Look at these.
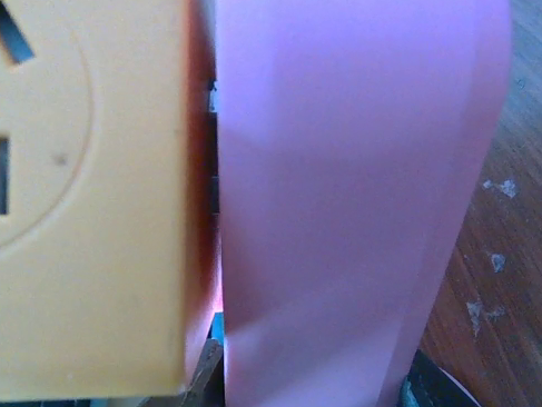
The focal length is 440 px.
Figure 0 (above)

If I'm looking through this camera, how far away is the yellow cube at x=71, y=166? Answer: Somewhere near 4.5 centimetres.
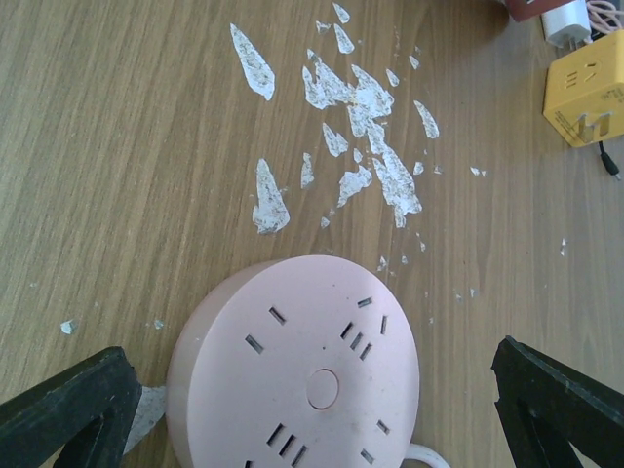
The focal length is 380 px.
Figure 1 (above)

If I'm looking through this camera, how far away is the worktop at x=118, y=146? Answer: Close to 14.2 centimetres.
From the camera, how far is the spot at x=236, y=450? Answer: 11.9 centimetres from the camera.
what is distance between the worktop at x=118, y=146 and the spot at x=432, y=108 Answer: Close to 19.1 centimetres.
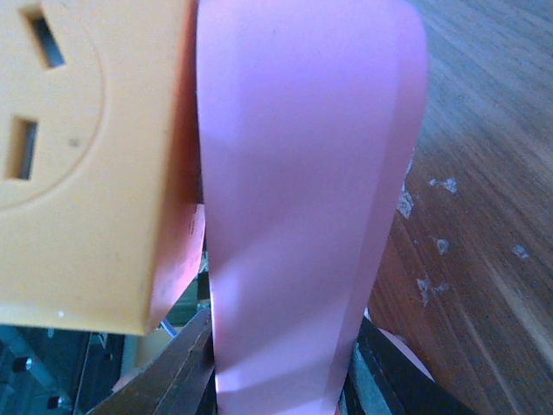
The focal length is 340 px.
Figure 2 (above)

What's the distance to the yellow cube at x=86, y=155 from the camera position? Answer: I'd estimate 4.4 centimetres.
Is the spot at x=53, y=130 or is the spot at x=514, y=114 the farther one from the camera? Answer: The spot at x=514, y=114.
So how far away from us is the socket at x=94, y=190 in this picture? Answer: The depth is 4.4 centimetres.
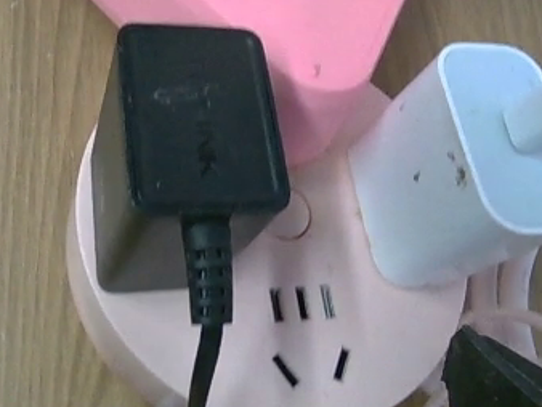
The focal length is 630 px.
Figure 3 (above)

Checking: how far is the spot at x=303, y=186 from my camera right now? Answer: Close to 15.9 centimetres.
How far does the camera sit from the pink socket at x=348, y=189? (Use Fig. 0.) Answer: The pink socket at x=348, y=189 sits about 5.1 centimetres away.
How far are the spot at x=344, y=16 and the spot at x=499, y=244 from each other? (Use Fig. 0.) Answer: Around 7.9 centimetres, point to point.
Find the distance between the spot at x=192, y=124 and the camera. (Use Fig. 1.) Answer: Roughly 15.9 centimetres from the viewpoint.
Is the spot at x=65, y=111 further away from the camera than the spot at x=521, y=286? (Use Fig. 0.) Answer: No
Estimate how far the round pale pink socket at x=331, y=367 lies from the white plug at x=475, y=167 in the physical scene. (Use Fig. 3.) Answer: Around 5.6 centimetres, point to point.
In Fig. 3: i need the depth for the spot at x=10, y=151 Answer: It's roughly 17.4 centimetres from the lens.
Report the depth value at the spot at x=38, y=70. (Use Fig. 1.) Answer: It's roughly 13.2 centimetres from the lens.
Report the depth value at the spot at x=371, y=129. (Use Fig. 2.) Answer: 4.4 centimetres or so.
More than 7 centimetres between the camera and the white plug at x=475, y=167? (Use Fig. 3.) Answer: Yes
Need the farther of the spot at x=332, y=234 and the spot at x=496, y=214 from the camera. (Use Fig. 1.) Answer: Farther: the spot at x=496, y=214
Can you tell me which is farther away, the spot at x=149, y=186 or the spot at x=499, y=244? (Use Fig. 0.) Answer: The spot at x=499, y=244 lies farther out.
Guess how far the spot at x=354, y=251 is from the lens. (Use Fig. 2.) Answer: Estimated at 5.5 centimetres.
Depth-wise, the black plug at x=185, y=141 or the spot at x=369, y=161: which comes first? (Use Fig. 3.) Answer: The black plug at x=185, y=141, I think.
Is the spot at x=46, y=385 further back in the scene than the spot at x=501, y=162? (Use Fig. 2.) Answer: Yes
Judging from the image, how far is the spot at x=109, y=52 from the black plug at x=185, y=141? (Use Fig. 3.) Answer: Approximately 10.3 centimetres.
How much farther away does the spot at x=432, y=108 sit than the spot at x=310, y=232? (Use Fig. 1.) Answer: Depth difference is 6.6 centimetres.
